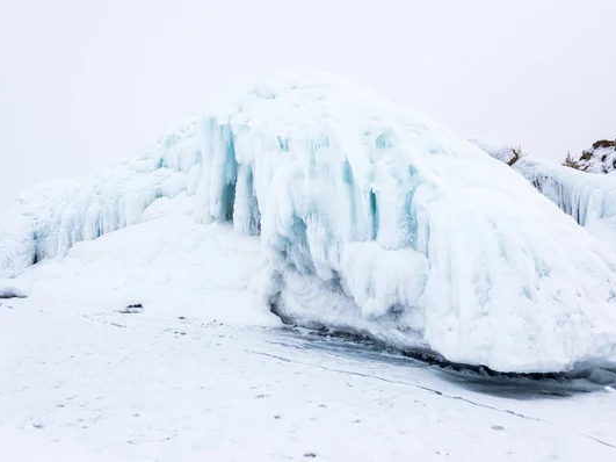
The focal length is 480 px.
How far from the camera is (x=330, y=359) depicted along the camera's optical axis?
7.52 m

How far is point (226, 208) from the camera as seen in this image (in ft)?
43.2

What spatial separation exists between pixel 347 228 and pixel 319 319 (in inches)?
94.4

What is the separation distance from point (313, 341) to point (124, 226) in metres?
9.34

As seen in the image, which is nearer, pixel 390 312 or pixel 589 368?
pixel 589 368

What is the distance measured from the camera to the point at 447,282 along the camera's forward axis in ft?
21.6

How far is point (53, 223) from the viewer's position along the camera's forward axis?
55.7ft

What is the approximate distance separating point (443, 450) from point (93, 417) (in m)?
3.46

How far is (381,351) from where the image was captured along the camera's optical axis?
8.40 metres

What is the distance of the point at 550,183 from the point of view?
12.9 metres

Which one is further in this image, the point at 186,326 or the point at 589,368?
the point at 186,326

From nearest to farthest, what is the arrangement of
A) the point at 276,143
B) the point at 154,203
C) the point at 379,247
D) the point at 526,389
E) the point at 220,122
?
1. the point at 526,389
2. the point at 379,247
3. the point at 276,143
4. the point at 220,122
5. the point at 154,203

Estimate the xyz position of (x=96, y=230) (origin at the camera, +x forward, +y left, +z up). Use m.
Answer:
(15.97, 7.07, 0.02)

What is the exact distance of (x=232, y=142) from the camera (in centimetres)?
1211

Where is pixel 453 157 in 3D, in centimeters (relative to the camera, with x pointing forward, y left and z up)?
(825, -251, 127)

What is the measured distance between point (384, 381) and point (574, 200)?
8453mm

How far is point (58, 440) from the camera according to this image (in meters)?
4.22

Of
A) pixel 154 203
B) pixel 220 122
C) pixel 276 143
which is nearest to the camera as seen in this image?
pixel 276 143

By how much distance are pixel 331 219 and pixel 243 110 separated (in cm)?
434

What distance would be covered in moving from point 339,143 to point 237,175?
4.65m

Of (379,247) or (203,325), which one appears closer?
(379,247)

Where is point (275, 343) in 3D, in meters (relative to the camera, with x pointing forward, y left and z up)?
(8.65, 0.59, -2.03)

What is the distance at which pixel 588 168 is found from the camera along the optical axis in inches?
663
